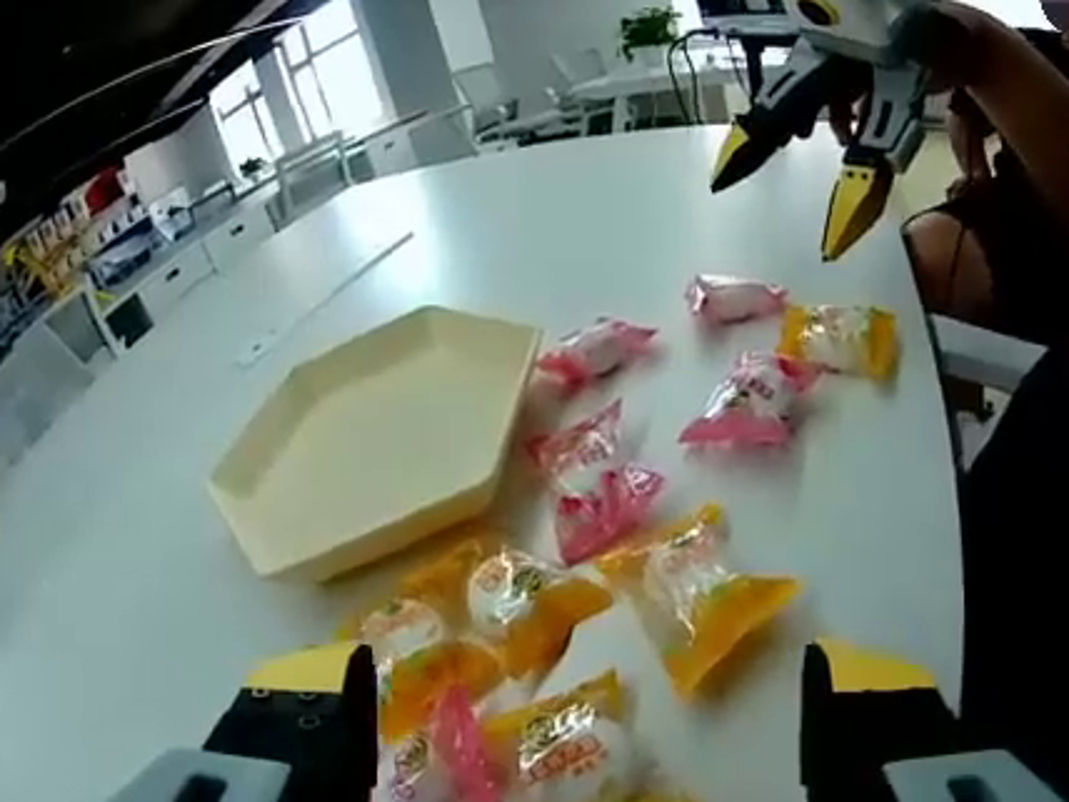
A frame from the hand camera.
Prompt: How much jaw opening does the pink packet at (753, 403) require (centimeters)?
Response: ~3.6 cm

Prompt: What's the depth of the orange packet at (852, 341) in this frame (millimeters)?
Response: ~245 mm

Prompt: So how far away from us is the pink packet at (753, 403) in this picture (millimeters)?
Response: ~223 mm

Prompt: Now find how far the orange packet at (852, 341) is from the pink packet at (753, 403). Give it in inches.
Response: ~2.9 in

